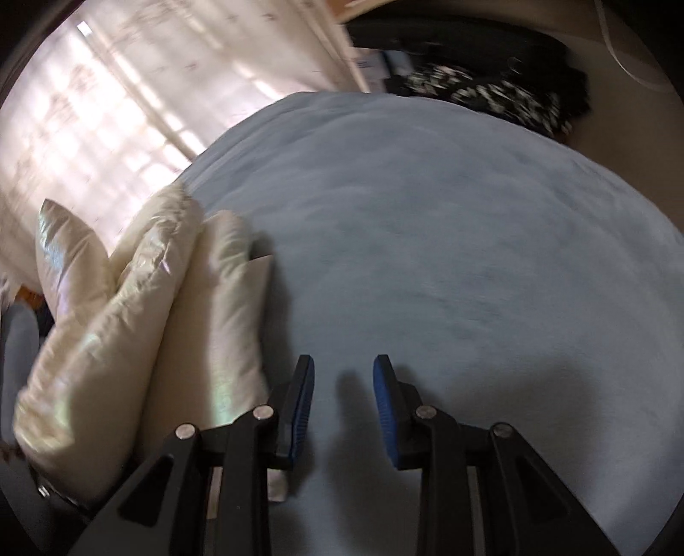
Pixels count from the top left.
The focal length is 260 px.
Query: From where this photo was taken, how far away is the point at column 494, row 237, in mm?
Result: 161 mm
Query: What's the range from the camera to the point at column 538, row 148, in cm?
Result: 19 cm
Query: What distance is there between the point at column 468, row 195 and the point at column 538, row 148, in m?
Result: 0.13 m
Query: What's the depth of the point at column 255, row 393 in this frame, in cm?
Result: 12 cm
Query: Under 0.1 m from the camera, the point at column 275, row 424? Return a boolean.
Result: true
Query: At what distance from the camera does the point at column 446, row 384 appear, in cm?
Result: 12 cm
